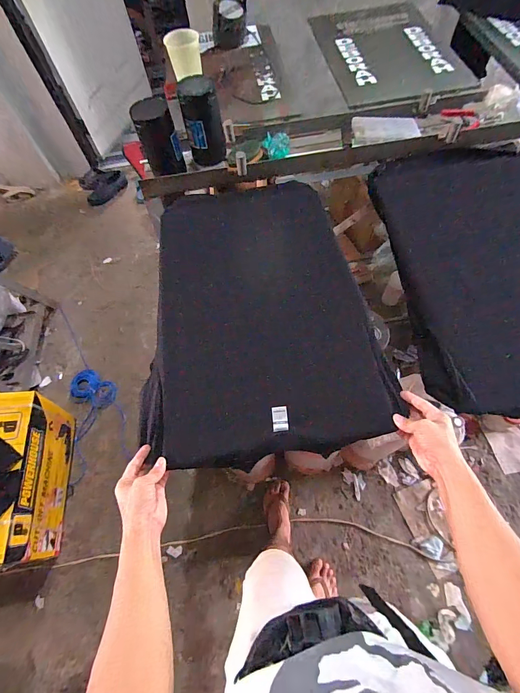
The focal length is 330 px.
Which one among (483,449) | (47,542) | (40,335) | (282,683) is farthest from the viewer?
(40,335)

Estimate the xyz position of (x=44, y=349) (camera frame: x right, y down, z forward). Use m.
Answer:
(-1.164, 0.015, 1.784)

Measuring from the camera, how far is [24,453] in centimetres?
114.0

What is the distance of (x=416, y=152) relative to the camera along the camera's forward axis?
91.8cm

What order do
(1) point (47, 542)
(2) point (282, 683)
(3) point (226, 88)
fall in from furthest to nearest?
(1) point (47, 542)
(3) point (226, 88)
(2) point (282, 683)

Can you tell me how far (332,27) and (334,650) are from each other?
1799mm

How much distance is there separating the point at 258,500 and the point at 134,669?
1.05 m

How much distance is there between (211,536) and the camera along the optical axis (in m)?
1.32

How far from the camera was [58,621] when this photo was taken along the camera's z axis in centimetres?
124.3

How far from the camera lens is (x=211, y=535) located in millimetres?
1322

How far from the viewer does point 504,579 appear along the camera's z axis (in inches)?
14.43

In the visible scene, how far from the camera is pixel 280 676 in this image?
344mm

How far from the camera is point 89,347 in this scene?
5.868ft

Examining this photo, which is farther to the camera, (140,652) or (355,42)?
(355,42)

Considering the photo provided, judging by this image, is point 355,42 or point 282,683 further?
point 355,42

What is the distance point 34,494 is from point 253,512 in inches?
31.54

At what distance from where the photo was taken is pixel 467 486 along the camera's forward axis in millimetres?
458

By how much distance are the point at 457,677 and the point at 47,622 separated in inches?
58.98

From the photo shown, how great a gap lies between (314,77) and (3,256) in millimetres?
2244

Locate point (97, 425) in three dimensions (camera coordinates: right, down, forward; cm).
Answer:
(-78.4, 38.2, 159.4)

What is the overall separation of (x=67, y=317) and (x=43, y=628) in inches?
55.84

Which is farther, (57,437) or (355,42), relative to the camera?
(57,437)

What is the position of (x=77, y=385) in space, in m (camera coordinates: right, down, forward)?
(-0.901, 0.192, 1.630)
